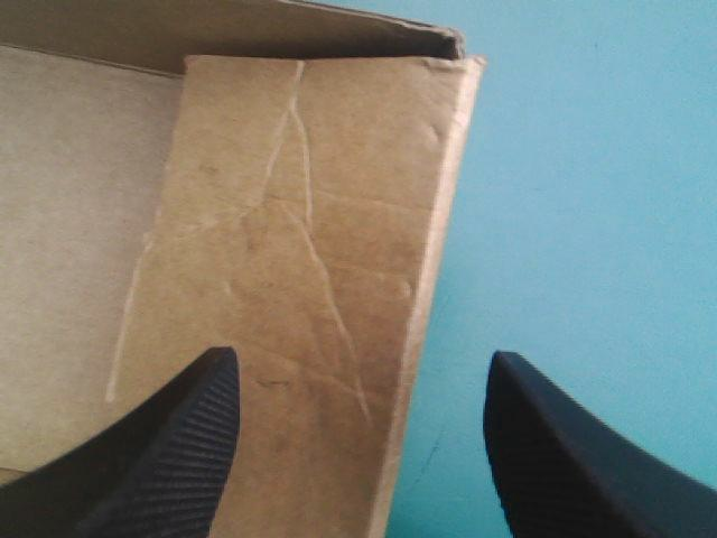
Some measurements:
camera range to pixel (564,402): 3.8 inches
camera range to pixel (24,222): 9.2 inches
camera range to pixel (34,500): 2.6 inches
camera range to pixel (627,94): 9.2 inches
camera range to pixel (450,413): 9.5 inches
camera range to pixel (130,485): 2.7 inches
